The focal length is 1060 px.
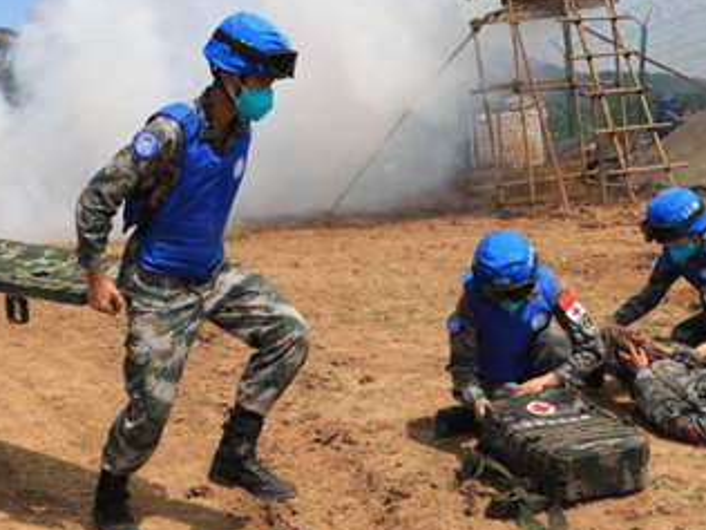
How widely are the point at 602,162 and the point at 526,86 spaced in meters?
1.51

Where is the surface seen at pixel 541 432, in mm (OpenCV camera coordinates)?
(767, 693, 4810)

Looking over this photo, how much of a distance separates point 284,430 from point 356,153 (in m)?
12.7

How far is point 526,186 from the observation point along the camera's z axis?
665 inches

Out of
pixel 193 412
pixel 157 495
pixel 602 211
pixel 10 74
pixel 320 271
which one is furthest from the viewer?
pixel 10 74

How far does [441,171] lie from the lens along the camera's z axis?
19.8 metres

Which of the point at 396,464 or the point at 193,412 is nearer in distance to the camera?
the point at 396,464

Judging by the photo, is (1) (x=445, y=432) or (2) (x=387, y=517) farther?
(1) (x=445, y=432)

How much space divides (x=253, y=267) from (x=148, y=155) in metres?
7.01

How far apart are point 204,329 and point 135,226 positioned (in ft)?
13.7

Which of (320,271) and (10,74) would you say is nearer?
(320,271)

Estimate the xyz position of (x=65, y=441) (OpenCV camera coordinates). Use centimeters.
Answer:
(-156, 96, 570)

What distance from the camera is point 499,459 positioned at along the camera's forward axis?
4.98 meters

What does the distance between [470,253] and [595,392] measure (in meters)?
4.90

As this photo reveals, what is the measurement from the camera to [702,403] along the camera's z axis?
215 inches

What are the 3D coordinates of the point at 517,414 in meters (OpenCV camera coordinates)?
(0.70, 0.65, 5.00)

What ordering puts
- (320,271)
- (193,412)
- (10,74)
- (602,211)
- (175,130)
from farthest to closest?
(10,74) → (602,211) → (320,271) → (193,412) → (175,130)

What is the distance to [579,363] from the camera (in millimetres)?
5401

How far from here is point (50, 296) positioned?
4.32 metres

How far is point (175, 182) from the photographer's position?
4158 millimetres

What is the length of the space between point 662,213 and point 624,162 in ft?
28.2

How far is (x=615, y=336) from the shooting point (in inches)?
232

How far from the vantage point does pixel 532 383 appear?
17.3 ft
